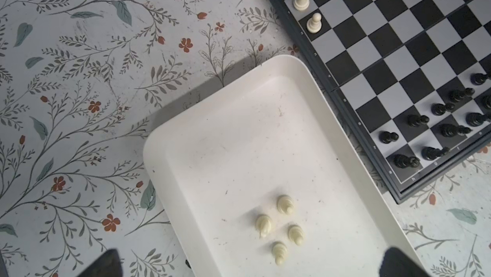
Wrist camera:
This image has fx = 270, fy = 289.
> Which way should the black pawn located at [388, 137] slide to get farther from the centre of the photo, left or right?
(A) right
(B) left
A
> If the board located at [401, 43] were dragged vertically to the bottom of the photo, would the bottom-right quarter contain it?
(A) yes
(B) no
A
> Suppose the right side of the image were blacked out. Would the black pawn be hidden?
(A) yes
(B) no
A
